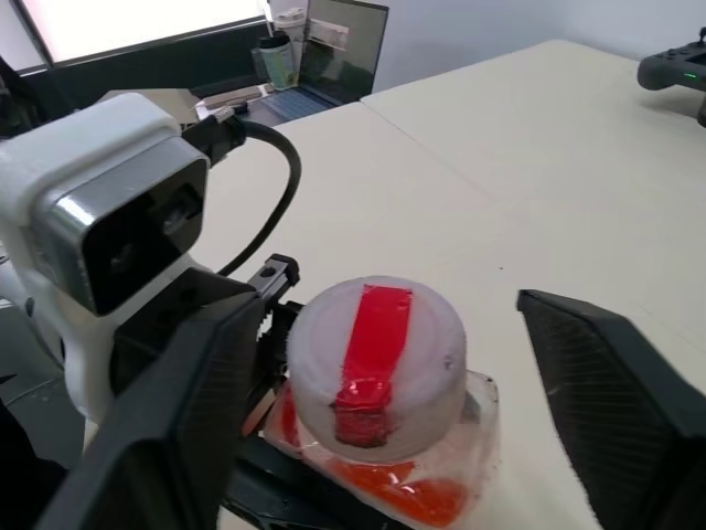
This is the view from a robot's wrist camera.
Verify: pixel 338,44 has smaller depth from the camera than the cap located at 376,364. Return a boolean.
False
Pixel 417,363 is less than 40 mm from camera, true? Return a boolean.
False
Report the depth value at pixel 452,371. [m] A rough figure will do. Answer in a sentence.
The distance between the lens and pixel 452,371 is 0.09 m.
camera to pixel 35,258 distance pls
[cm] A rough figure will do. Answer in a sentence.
From where the picture was taken, pixel 35,258 is about 11 cm away.
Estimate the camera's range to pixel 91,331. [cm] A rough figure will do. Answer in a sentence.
The z-distance from the camera to pixel 91,331 is 13 cm.
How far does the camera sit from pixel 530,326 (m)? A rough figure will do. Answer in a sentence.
From the viewpoint of this photo, pixel 530,326 is 0.10 m away.
